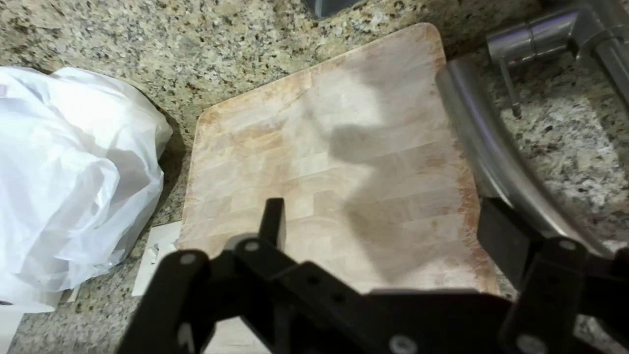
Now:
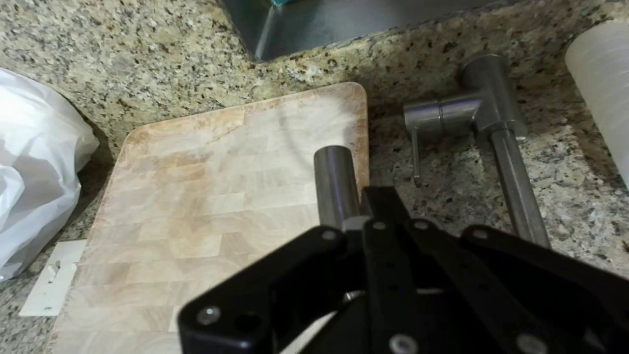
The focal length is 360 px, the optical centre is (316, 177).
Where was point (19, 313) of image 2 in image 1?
[132, 294]
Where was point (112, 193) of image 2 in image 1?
[196, 174]
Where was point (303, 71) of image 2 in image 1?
[368, 19]
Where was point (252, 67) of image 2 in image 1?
[315, 25]
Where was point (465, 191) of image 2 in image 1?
[566, 116]
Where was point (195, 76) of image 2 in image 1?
[258, 46]
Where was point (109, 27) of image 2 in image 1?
[174, 8]
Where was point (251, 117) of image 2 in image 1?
[318, 79]
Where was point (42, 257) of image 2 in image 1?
[140, 243]
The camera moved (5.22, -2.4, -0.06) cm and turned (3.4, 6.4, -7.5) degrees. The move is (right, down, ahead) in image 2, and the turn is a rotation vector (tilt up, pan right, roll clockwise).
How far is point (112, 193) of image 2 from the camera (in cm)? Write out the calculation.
Same point in image 1: (196, 174)
Lens distortion: small
Corrected for the turn = (196, 174) rotated by (-3.4, -6.4, 7.5) degrees = (150, 177)
Disparity in x = 150 - 112 = 38 px
Pixels from centre = 150 - 316 = -166 px
Depth = (focal length * move right - pixels from centre * move ahead) / disparity = (360 * 5.22 - (-166) * (-0.06)) / 38 = (1879.2 - 9.96) / 38 = 1869.24 / 38 = 49.2 cm
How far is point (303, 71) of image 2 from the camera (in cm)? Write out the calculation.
Same point in image 1: (368, 19)
Lens distortion: small
Corrected for the turn = (368, 19) rotated by (-3.4, -6.4, 7.5) degrees = (345, 51)
Disparity in x = 345 - 303 = 42 px
Pixels from centre = 345 - 316 = 29 px
Depth = (focal length * move right - pixels from centre * move ahead) / disparity = (360 * 5.22 - 29 * (-0.06)) / 42 = (1879.2 - (-1.74)) / 42 = 1880.94 / 42 = 44.8 cm
